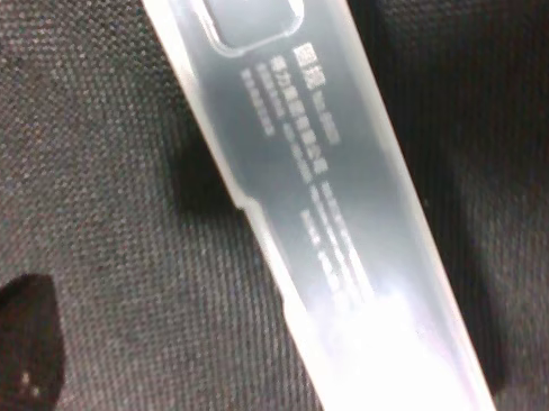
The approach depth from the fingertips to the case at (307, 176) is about 13 millimeters.
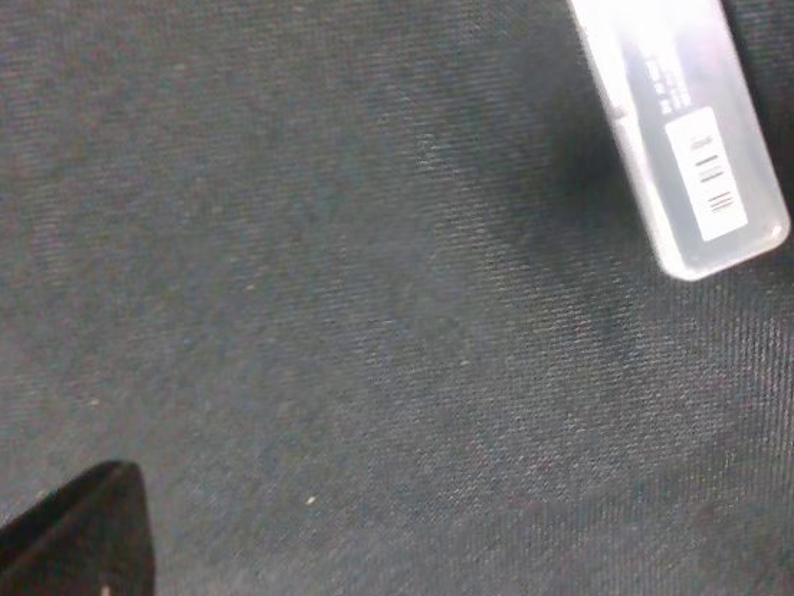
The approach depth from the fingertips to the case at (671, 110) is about 133 millimeters.
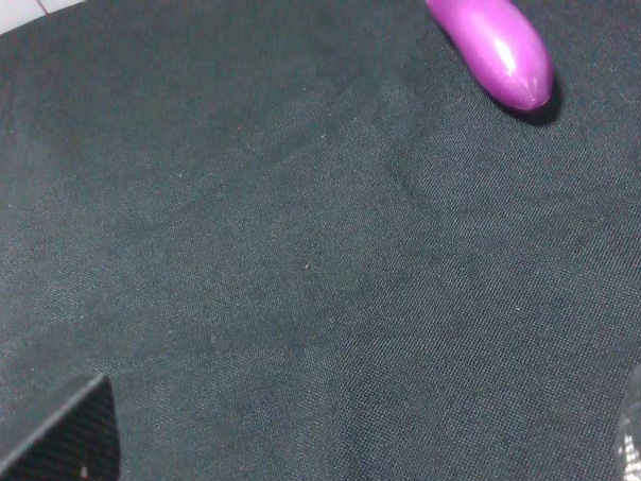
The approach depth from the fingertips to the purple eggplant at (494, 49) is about 356 millimeters.
